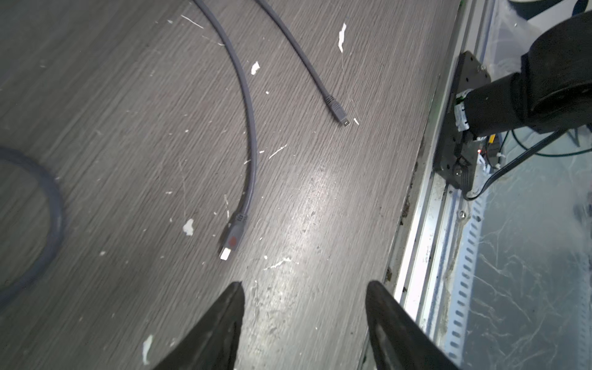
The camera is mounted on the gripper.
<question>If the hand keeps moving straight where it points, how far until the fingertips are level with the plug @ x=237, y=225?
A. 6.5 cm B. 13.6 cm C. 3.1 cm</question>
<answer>A</answer>
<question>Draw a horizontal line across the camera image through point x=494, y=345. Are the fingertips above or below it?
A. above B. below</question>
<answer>A</answer>
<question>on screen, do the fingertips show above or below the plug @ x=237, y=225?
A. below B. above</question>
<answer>A</answer>
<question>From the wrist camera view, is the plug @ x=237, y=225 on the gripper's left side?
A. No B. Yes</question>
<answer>B</answer>
